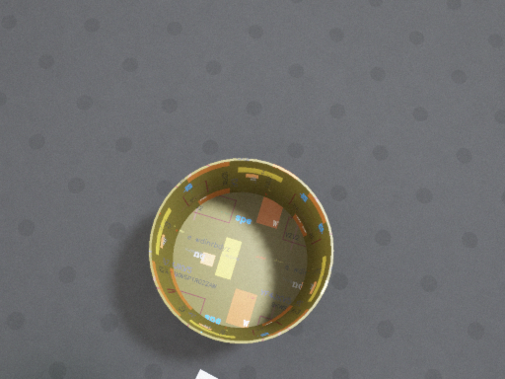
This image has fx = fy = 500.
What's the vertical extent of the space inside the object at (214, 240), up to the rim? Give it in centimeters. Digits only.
8
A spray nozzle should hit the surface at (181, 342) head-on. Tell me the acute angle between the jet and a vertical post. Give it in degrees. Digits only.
0
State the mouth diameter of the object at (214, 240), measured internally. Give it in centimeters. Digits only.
10
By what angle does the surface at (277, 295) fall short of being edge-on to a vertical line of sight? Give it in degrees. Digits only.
90
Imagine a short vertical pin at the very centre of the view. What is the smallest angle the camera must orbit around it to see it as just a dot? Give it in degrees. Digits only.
12
